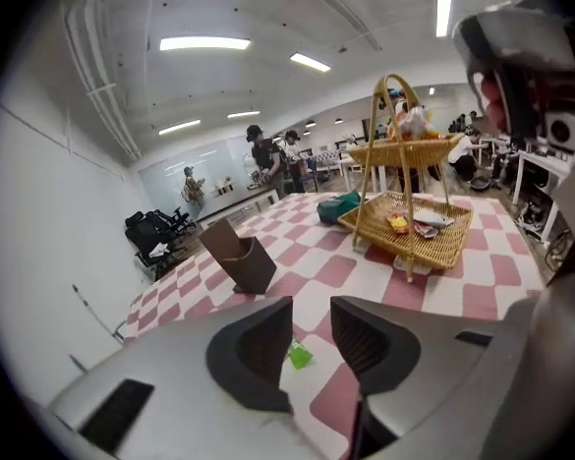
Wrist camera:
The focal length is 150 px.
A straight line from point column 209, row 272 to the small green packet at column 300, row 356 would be 1.2 feet long.
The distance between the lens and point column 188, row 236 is 11.2 feet.
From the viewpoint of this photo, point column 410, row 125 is 0.5 feet away.
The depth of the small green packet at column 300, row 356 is 0.5 feet.
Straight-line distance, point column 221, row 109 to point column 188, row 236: 13.9 feet.
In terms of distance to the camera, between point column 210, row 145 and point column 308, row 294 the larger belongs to point column 210, row 145.
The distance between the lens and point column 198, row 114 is 12.2 feet.
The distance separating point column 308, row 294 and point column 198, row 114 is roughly 19.5 feet.
